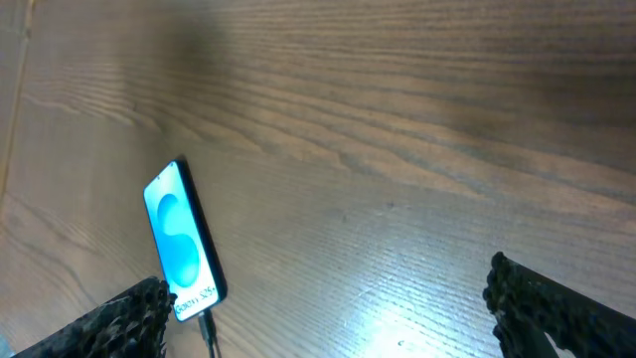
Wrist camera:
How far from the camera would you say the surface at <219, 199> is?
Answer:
about 31.7 centimeters
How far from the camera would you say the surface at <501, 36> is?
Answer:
about 19.6 centimeters
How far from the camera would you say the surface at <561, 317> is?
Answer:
about 6.5 centimeters
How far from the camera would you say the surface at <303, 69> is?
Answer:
about 27.3 centimeters
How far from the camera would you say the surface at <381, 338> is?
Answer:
about 22.2 centimeters
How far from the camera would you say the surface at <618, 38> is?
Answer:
about 16.7 centimeters
